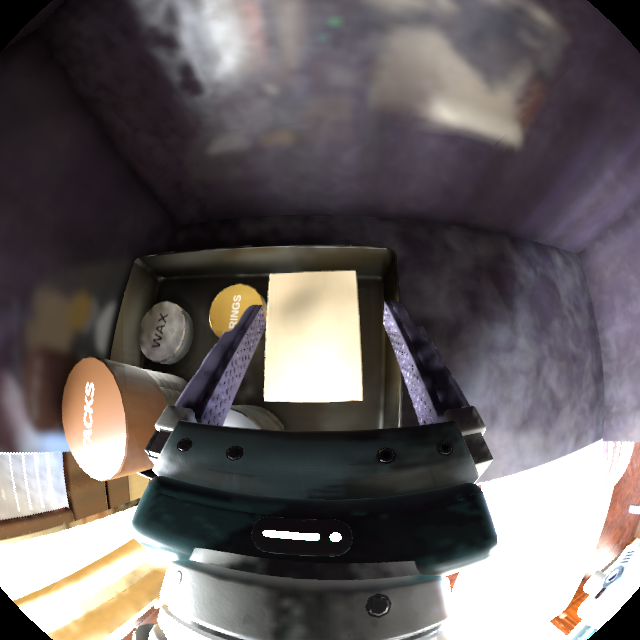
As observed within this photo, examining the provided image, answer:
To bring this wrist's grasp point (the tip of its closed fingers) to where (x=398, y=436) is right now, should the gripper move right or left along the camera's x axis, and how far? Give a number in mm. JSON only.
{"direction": "right", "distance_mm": 17}

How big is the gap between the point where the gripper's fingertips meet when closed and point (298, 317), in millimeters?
27

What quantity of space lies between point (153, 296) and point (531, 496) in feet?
4.121

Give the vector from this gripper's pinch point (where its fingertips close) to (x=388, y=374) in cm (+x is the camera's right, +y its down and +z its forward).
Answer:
(6.3, 5.6, 6.2)

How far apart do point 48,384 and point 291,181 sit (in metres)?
0.330

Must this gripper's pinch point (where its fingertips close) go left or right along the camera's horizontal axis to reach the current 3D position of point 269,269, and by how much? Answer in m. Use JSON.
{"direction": "left", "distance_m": 0.059}

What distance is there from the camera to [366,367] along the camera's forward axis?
0.813ft

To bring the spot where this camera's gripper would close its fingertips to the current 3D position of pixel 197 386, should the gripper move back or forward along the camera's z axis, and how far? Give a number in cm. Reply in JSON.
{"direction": "back", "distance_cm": 7.7}

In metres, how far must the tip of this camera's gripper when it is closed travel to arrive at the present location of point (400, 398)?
0.090

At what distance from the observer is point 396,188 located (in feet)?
0.833

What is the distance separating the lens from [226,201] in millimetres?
286

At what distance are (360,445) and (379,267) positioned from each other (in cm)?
22.4

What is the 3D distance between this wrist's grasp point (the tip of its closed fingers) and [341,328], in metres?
0.022

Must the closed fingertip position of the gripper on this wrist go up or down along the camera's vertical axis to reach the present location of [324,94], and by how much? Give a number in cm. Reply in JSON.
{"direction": "up", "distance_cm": 18.4}

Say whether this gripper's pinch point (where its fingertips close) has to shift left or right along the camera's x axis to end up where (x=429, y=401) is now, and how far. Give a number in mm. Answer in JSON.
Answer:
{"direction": "right", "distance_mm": 37}

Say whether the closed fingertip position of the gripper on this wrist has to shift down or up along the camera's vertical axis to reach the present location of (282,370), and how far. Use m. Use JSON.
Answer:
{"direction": "down", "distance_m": 0.040}

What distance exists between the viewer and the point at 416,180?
23.7cm

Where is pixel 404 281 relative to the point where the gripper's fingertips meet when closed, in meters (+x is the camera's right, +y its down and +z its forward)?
(0.095, -0.040, 0.108)

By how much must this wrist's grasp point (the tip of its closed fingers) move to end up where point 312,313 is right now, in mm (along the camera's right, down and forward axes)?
(-8, -1, 19)

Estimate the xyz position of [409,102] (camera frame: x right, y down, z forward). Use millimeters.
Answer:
(76, -185, 147)
